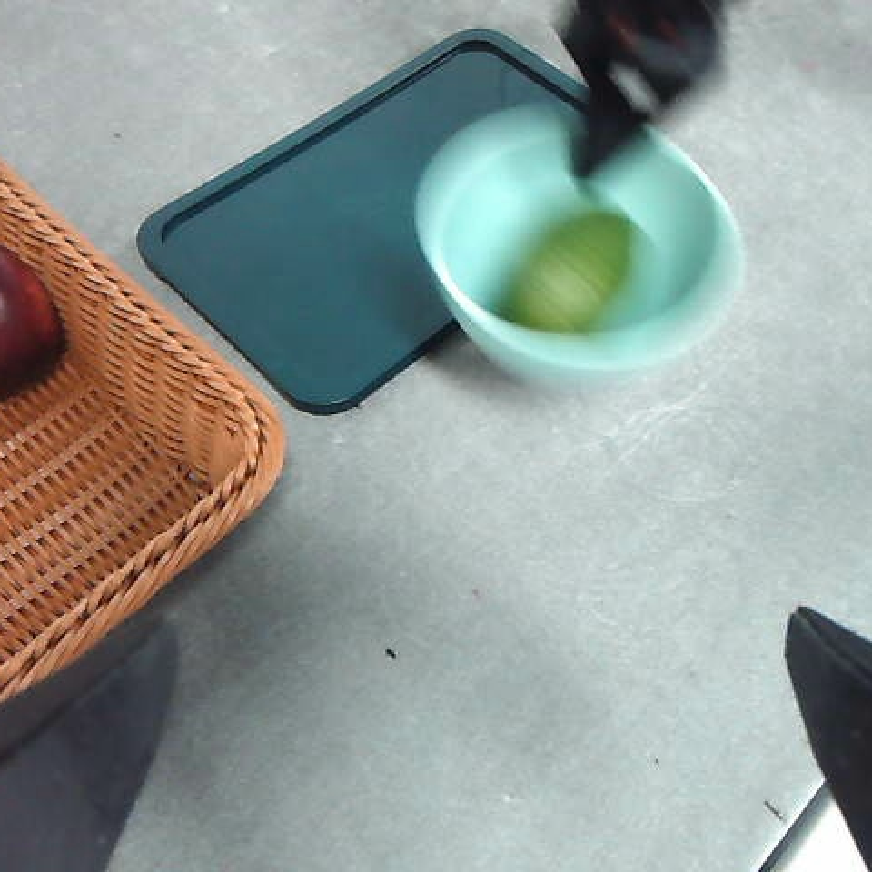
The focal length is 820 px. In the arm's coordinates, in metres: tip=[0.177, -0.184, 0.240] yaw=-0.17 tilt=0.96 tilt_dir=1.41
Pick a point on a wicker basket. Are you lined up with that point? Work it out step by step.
Wicker basket: at (91, 485)
Spot straight below the gripper: (496, 856)
Gap right in the picture ≈ -0.177 m
Gap up in the picture ≈ 0.144 m
Picture right, in the arm's axes = (cos(yaw), sin(yaw)) = (cos(-0.17), sin(-0.17)) = (0.986, -0.169)
Picture up, in the arm's axes = (-sin(yaw), cos(yaw)) = (0.169, 0.986)
Move = gap right · picture right + gap up · picture up = -0.177 · (0.986, -0.169) + 0.144 · (0.169, 0.986) = (-0.150, 0.172) m
Goal = tip + move = (0.177, -0.184) + (-0.150, 0.172) = (0.027, -0.012) m
Distance to move = √((-0.150)² + 0.172²) = 0.228 m
Lined up (within 0.02 m)? 0.228 ≥ 0.02, so no
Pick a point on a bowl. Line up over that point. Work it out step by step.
Bowl: at (498, 182)
Spot straight below the gripper: (496, 856)
Gap right in the picture ≈ 0.004 m
Gap up in the picture ≈ 0.253 m
Picture right, in the arm's axes = (cos(yaw), sin(yaw)) = (cos(-0.17), sin(-0.17)) = (0.986, -0.169)
Picture up, in the arm's axes = (-sin(yaw), cos(yaw)) = (0.169, 0.986)
Move = gap right · picture right + gap up · picture up = 0.004 · (0.986, -0.169) + 0.253 · (0.169, 0.986) = (0.047, 0.249) m
Goal = tip + move = (0.177, -0.184) + (0.047, 0.249) = (0.224, 0.065) m
Distance to move = √(0.047² + 0.249²) = 0.253 m
Lined up to begin with (within 0.02 m)? 0.253 ≥ 0.02, so no
